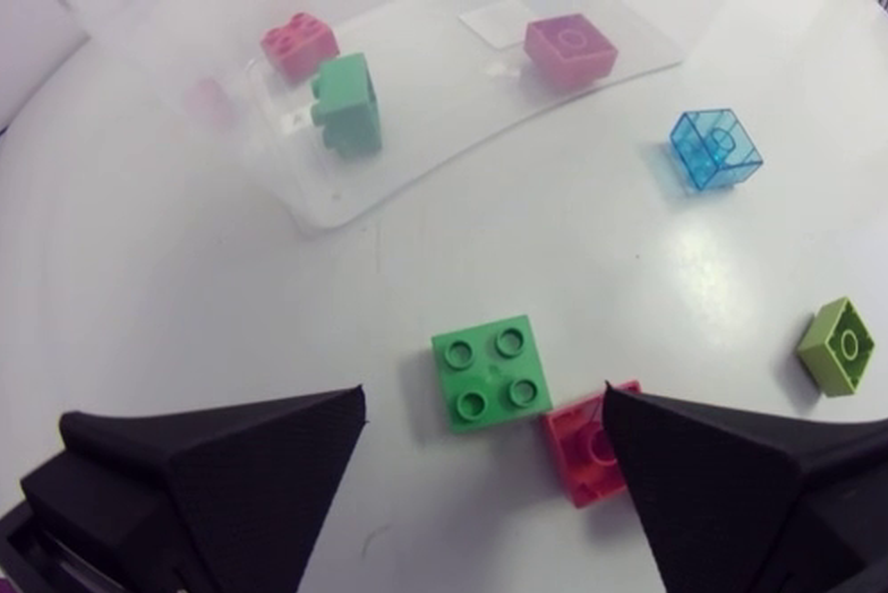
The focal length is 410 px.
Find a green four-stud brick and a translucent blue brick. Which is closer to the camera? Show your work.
Green four-stud brick: at (491, 375), depth ≈ 12.3 cm
Translucent blue brick: at (715, 147), depth ≈ 14.6 cm
Depths: 12.3 < 14.6
Closer to the camera: green four-stud brick
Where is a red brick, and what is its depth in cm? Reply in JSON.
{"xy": [588, 450], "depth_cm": 11.3}
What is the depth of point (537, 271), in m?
0.15
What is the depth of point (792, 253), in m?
0.16
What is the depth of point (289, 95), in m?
0.18
